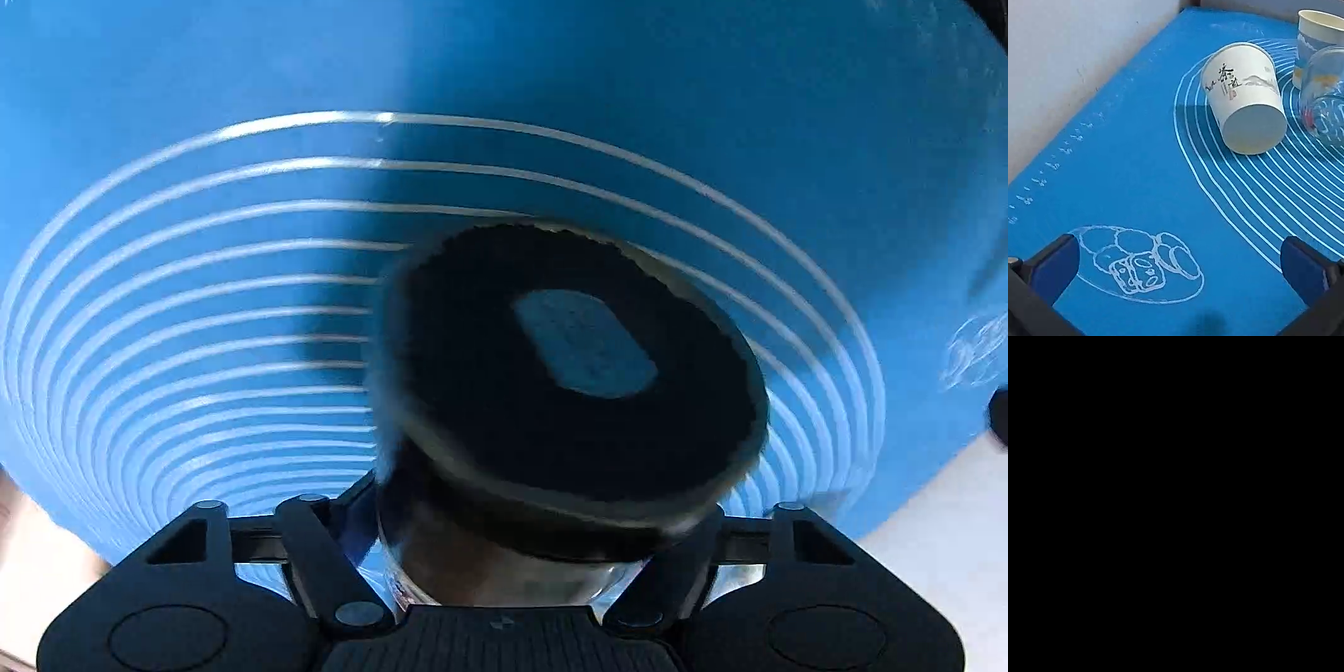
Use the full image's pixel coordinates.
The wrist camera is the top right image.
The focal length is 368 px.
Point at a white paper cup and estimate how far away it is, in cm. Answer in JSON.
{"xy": [1244, 97], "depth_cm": 26.9}
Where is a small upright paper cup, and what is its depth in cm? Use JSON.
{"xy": [1324, 29], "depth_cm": 34.8}
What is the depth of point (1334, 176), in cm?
28.1
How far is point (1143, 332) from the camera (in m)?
0.17
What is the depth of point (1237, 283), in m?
0.20
